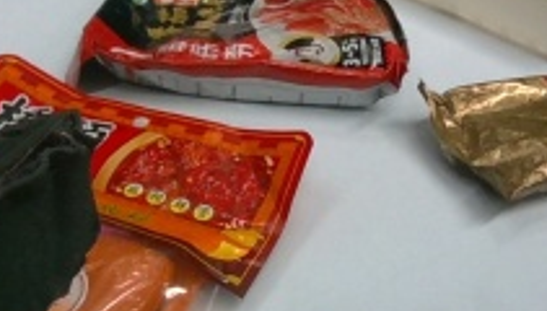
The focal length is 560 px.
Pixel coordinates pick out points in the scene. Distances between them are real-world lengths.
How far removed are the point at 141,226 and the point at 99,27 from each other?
0.529 feet

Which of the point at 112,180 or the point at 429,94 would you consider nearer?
the point at 112,180

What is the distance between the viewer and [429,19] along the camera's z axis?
0.47 meters

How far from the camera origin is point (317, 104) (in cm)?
33.7

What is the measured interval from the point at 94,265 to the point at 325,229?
101mm

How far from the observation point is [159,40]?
365 millimetres

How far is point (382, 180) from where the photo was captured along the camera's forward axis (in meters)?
0.29

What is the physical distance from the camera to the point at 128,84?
34.4 centimetres

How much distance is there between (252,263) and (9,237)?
0.535 feet

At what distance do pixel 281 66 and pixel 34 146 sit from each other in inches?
10.01

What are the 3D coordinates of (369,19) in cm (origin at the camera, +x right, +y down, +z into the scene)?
(6.3, -8.9, 36.1)

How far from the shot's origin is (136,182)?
0.26 m

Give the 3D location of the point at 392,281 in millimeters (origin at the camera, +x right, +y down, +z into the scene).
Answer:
(50, 52, 236)

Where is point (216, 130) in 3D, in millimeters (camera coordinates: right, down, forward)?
(-28, -13, 284)

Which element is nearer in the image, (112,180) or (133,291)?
(133,291)

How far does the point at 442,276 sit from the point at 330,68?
13.4cm

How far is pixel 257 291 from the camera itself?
227 mm

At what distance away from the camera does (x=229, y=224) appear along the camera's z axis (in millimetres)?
241

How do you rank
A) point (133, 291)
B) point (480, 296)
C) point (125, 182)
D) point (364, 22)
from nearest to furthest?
point (133, 291)
point (480, 296)
point (125, 182)
point (364, 22)

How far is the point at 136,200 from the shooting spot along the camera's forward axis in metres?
0.25

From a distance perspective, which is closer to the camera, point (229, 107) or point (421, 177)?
point (421, 177)

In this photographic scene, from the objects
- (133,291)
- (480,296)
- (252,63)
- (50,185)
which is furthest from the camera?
(252,63)

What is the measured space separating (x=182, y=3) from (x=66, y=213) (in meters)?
0.35
